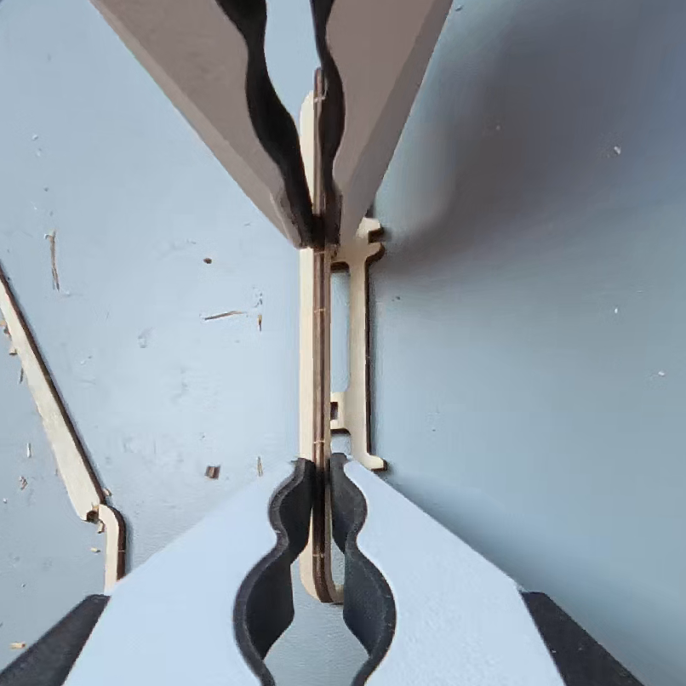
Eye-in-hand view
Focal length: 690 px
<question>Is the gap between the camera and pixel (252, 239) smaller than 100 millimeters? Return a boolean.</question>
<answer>false</answer>
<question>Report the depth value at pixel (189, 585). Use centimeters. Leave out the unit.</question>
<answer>9.1</answer>
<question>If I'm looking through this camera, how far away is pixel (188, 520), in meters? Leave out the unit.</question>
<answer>0.167</answer>
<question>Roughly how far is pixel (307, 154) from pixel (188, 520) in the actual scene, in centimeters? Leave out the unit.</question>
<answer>9.6</answer>
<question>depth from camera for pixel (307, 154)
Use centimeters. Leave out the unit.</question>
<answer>19.0</answer>
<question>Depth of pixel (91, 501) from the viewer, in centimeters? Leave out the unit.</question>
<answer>17.7</answer>
